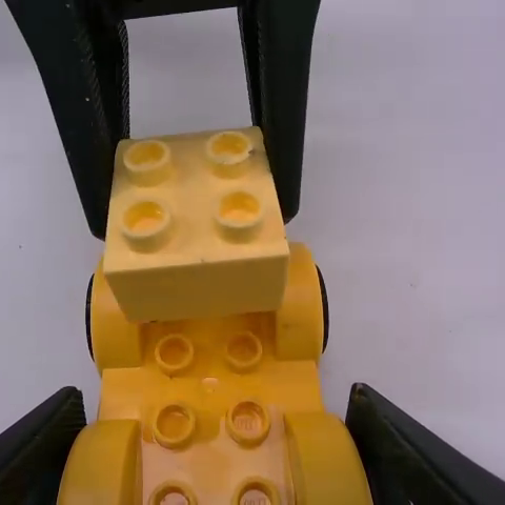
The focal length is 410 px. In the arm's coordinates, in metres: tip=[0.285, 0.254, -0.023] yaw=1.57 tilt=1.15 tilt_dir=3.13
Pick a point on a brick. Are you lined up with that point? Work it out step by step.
Brick: at (195, 237)
Where the gripper would land, going straight down: (214, 408)
Error right in the picture ≈ -0.003 m
Error up in the picture ≈ 0.015 m
Picture right, in the arm's axes = (cos(yaw), sin(yaw)) = (cos(1.57), sin(1.57)) = (0.001, 1.000)
Picture up, in the arm's axes = (-sin(yaw), cos(yaw)) = (-1.000, 0.001)
Move = error right × picture right + error up × picture up = -0.003 × (0.001, 1.000) + 0.015 × (-1.000, 0.001) = (-0.015, -0.003) m
Target = tip + move = (0.285, 0.254) + (-0.015, -0.003) = (0.270, 0.251) m
Length of the move = √((-0.015)² + (-0.003)²) = 0.015 m
Lined up (within 0.02 m)? 0.015 < 0.02, so yes
